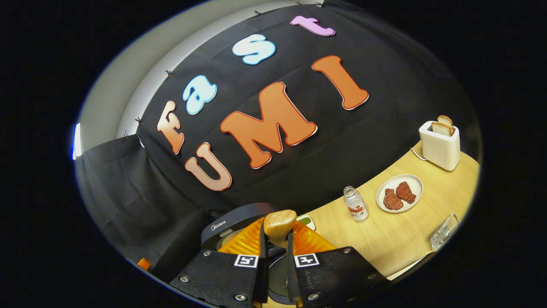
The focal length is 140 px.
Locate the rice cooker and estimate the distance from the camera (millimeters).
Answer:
(239, 222), 182 millimeters

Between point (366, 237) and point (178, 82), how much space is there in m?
1.25

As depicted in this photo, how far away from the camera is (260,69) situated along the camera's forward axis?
489 mm

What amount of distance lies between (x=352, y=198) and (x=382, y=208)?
0.554ft

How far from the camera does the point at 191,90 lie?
0.57 meters

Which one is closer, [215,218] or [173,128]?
[173,128]

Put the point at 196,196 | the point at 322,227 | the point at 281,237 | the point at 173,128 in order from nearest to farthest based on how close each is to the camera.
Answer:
the point at 281,237 < the point at 322,227 < the point at 173,128 < the point at 196,196

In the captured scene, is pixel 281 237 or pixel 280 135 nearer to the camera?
pixel 281 237

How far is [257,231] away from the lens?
108 mm

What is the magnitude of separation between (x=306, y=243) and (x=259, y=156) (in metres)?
0.56

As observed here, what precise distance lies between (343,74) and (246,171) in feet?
2.32

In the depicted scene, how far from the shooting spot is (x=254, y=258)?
0.06 m

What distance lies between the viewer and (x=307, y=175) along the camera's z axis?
0.63 m

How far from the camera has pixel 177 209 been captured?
2.256ft

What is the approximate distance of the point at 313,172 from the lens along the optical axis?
2.028ft

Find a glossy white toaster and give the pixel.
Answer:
[440, 145]

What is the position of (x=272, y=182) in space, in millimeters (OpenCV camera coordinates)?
(-16, 143, 674)

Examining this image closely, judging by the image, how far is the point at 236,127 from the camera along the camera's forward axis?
59.6 cm

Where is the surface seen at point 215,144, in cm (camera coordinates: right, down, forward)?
(-31.1, -7.3, 65.2)
